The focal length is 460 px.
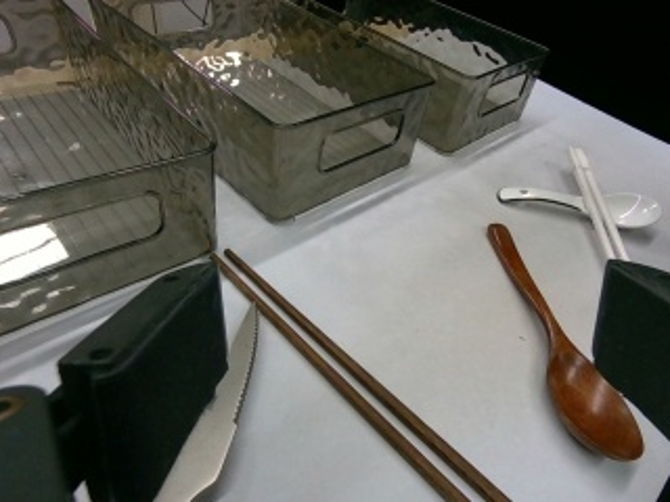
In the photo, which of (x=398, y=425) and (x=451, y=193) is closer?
(x=398, y=425)

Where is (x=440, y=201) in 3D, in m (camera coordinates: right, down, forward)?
(0.086, -0.040, 0.364)

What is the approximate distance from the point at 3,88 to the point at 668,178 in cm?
62.3

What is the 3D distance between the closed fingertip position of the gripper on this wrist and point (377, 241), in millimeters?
209

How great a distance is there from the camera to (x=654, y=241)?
362 millimetres

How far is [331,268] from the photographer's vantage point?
0.297 m

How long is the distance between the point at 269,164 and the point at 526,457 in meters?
0.221

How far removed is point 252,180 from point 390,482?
205 mm

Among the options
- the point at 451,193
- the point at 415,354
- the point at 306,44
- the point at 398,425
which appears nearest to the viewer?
the point at 398,425

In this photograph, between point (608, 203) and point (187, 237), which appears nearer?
point (187, 237)

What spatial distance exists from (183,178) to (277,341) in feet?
0.326

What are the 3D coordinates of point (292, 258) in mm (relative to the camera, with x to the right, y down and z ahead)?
(-27, 5, 299)

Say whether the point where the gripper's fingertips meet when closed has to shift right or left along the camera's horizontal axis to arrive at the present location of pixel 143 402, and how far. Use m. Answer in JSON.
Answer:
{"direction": "left", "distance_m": 0.048}

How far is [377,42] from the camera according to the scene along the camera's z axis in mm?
410

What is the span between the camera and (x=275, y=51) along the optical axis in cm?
48.5

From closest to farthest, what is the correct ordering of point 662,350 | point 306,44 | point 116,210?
point 662,350
point 116,210
point 306,44

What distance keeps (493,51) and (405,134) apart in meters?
0.215

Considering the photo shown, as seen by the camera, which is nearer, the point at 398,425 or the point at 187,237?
the point at 398,425

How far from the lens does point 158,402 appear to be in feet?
0.244

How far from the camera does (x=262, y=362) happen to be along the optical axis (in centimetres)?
24.2

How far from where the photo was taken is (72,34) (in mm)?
372

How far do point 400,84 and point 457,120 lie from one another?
0.205 ft

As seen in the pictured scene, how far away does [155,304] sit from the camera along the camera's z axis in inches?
3.17

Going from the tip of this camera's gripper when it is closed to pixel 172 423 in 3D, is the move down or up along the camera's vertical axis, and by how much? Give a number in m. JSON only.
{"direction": "down", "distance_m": 0.022}

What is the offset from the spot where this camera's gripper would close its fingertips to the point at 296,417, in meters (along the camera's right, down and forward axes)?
(-0.038, 0.073, 0.110)

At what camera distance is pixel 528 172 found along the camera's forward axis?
1.357ft

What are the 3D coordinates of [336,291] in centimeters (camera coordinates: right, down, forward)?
(0.1, 2.5, 28.2)
